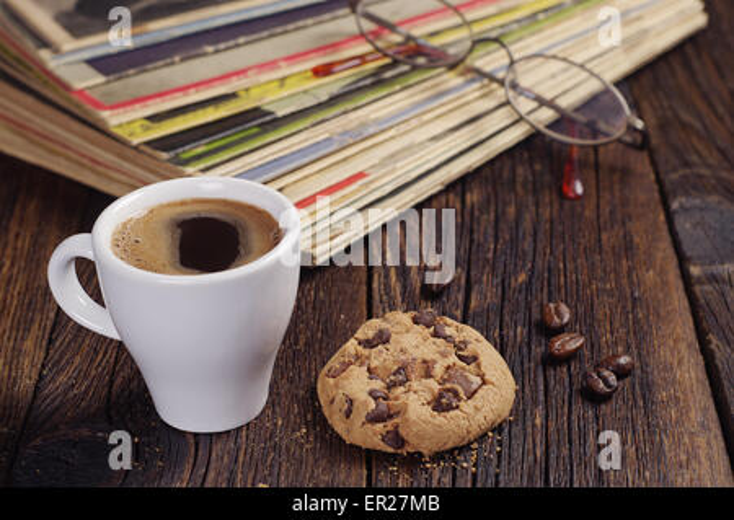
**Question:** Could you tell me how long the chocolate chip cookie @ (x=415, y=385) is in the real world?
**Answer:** approx. 63 millimeters

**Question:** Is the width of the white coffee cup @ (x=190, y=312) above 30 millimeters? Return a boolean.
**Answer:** true

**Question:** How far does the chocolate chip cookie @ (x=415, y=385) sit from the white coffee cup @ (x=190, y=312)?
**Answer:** approx. 79 millimeters

